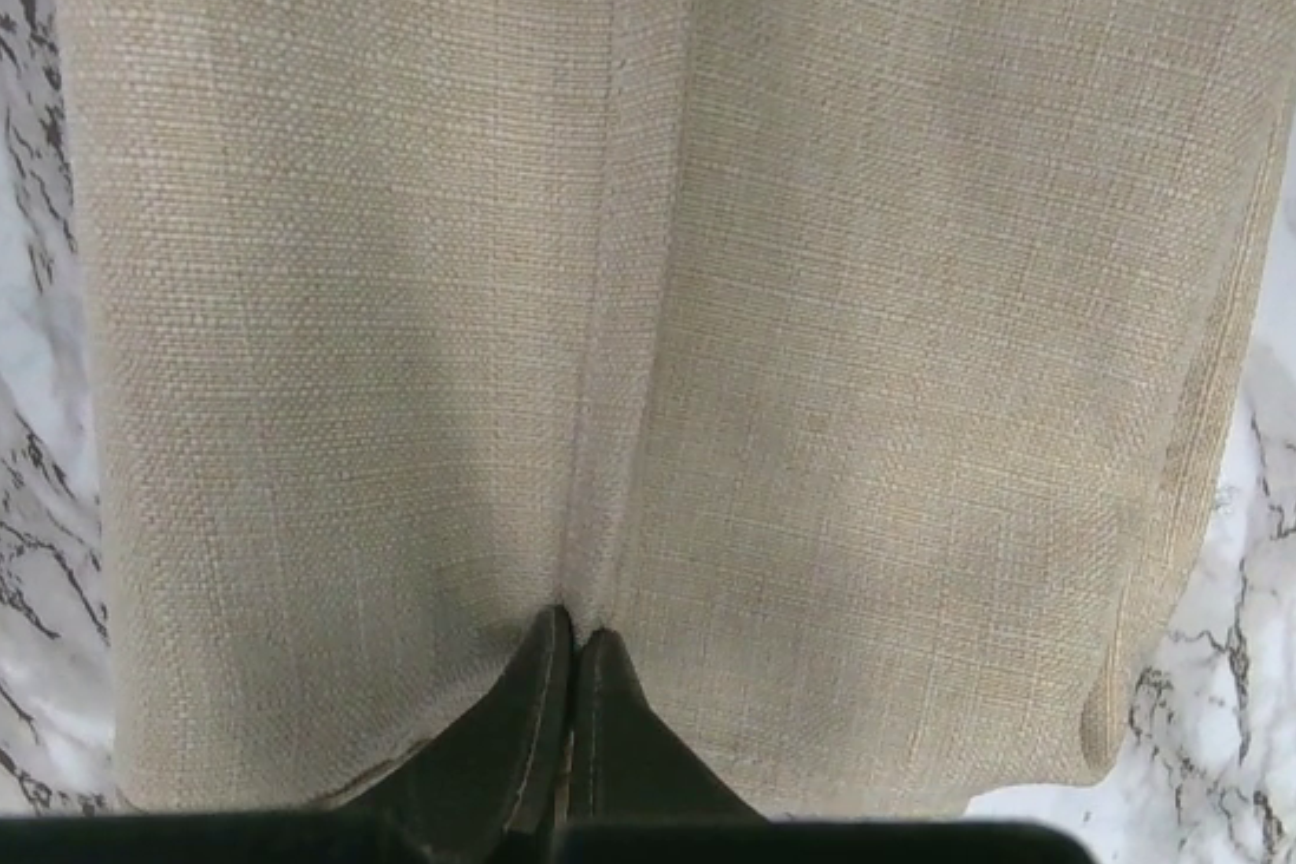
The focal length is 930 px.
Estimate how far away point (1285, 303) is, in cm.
15.6
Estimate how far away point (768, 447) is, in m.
0.15
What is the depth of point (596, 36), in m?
0.12
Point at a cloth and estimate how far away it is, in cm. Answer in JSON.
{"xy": [775, 317], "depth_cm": 14.1}
